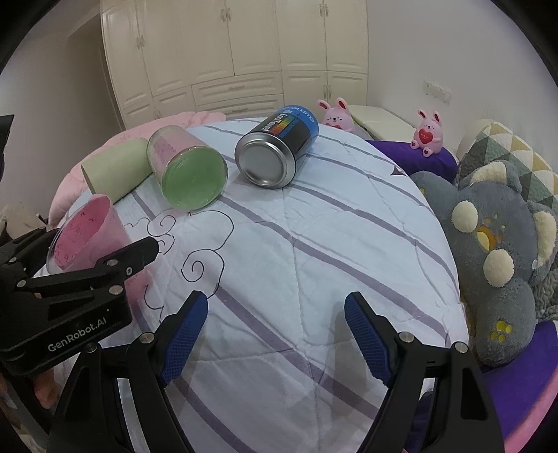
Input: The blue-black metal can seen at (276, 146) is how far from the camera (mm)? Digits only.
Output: 179
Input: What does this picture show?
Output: It shows black gripper fingers over a light surface with curling lines, with several cylindrical objects, a grey stuffed toy on the right, small pink rabbit figures and cream cabinets in the background.
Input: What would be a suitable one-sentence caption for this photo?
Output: A black gripper reaches over a pale patterned tabletop with cans and other cylindrical items at its far side.
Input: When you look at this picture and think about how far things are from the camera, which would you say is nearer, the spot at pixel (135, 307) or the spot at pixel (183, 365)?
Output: spot at pixel (183, 365)
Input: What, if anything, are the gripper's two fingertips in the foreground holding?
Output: Nothing
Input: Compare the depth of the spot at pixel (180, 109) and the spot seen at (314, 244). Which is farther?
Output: spot at pixel (180, 109)
